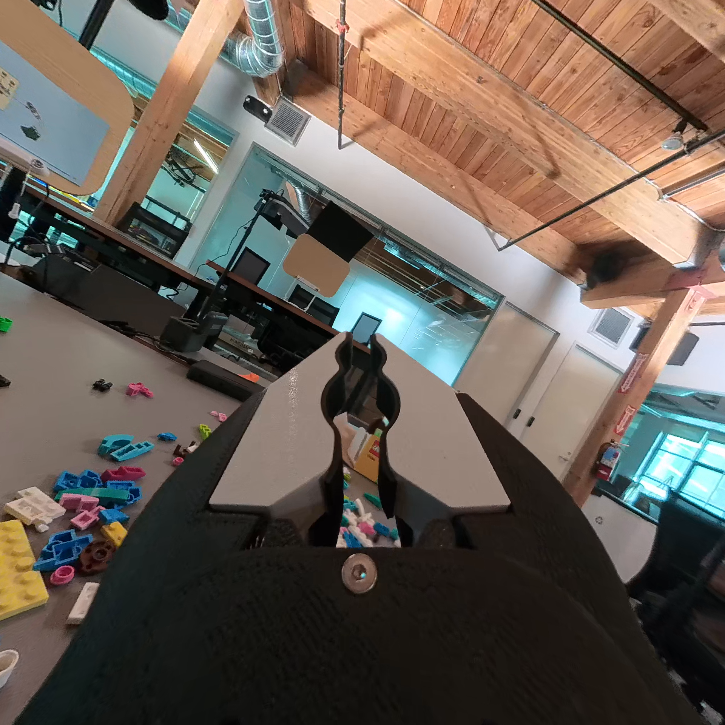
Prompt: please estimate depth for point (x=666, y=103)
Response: 2.12 metres

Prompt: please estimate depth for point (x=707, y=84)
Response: 1.98 metres

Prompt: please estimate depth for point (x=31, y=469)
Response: 0.18 metres

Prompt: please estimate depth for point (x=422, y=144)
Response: 3.75 metres

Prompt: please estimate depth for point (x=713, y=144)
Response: 2.26 metres

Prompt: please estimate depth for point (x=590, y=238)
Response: 3.77 metres

